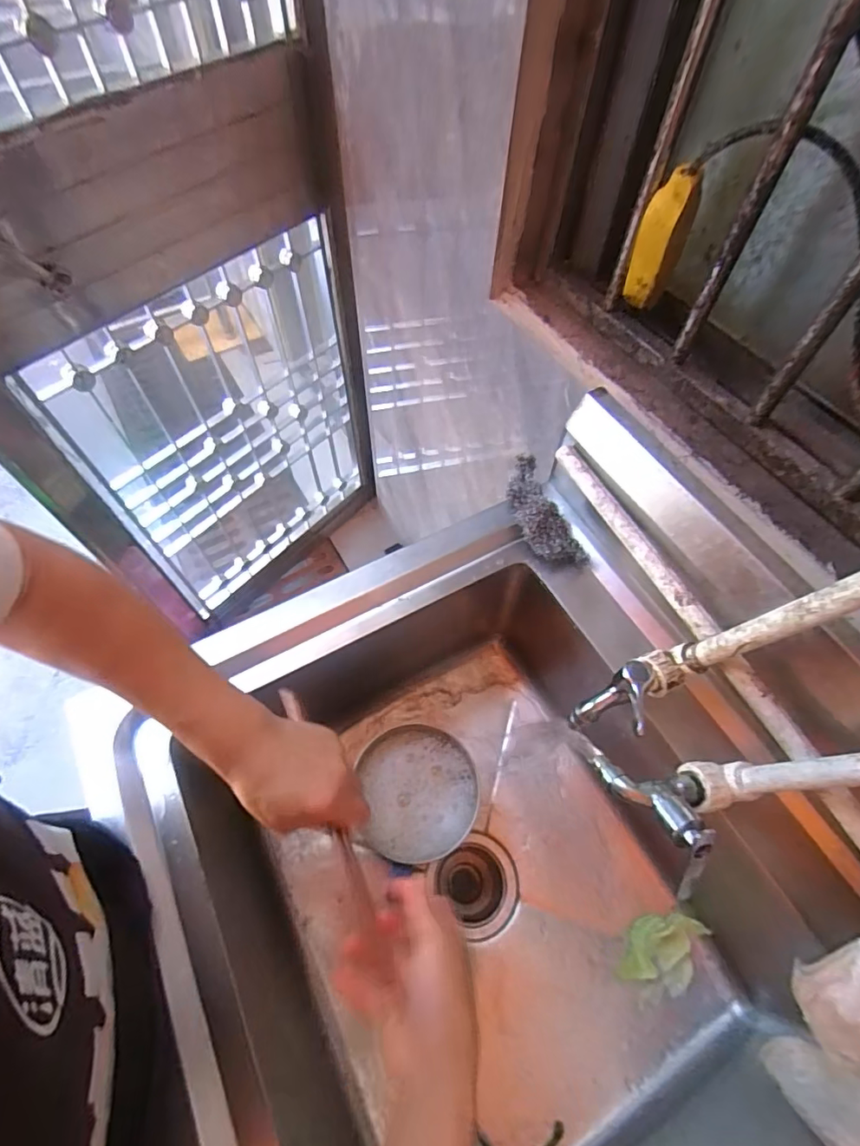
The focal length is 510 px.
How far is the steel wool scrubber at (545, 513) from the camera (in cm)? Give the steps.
Edge pixels: (517, 456), (578, 567)
True size ≈ 14.5 cm
Apparent size = √((578 - 517)² + (567 - 456)²) = 127 px
Depth = focal length · true size / apparent size = 510 · 14.5 / 127 = 58.2 cm
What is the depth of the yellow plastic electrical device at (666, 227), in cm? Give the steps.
Edge pixels: (690, 164), (632, 307)
True size ≈ 15.3 cm
Apparent size = √((690 - 632)² + (307 - 164)²) = 154 px
Depth = focal length · true size / apparent size = 510 · 15.3 / 154 = 50.7 cm
